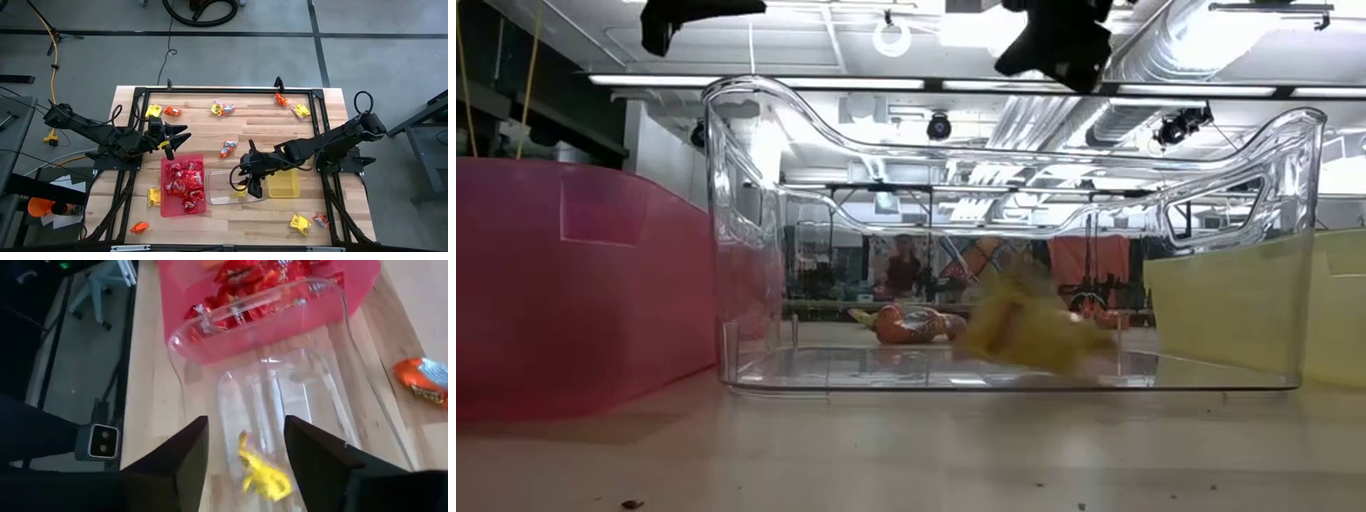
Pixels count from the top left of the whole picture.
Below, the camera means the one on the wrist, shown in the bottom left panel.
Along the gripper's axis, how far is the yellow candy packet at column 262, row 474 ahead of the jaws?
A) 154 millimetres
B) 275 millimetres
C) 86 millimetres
C
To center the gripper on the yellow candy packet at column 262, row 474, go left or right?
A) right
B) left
A
